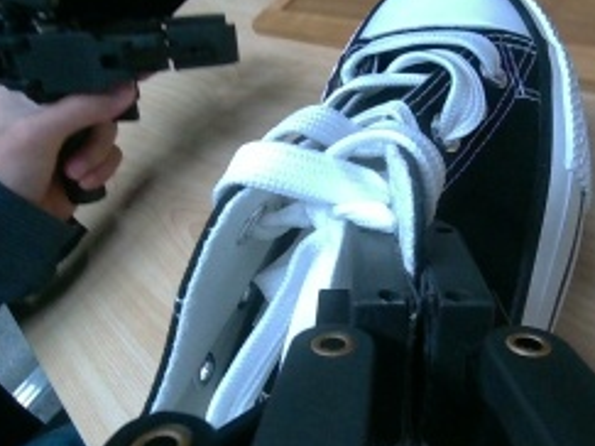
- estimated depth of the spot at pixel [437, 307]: 0.078 m
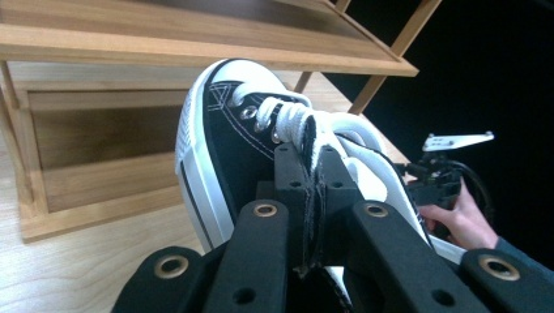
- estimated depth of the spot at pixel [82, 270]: 0.247 m
